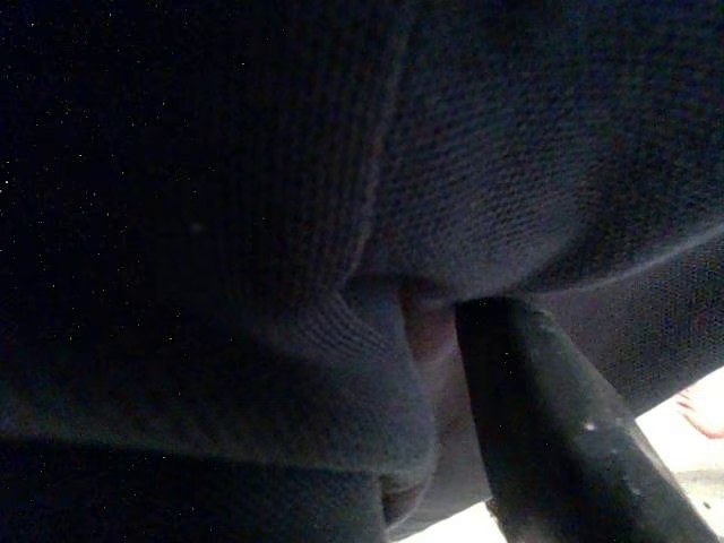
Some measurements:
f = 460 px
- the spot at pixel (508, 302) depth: 7.2 centimeters.
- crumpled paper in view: No.
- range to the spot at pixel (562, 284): 7.1 centimeters.
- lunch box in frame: No.
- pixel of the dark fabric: (226, 226)
